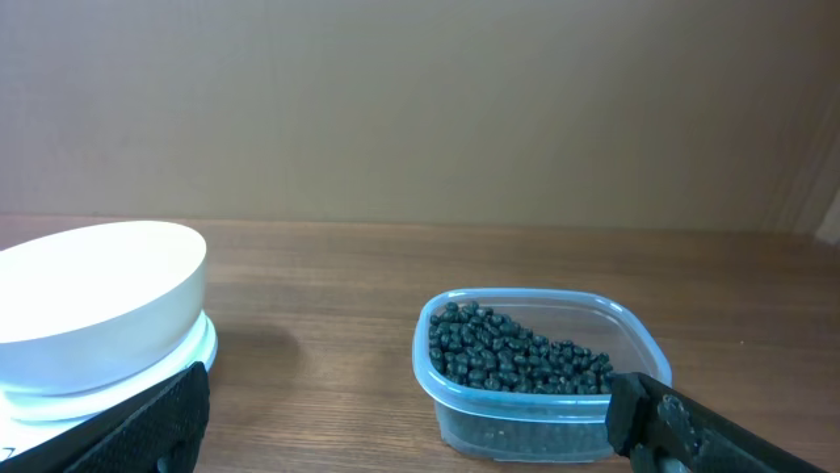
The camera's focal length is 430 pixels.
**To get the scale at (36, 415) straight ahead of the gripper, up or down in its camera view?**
down

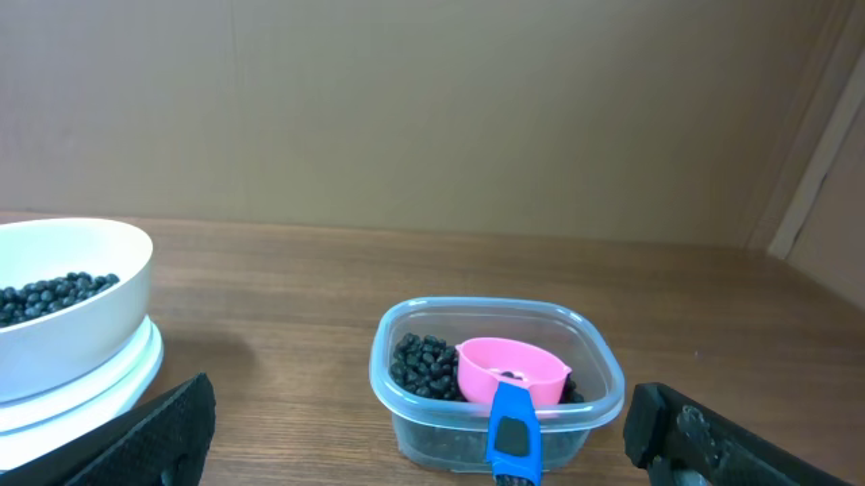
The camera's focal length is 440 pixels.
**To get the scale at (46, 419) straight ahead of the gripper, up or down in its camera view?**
down

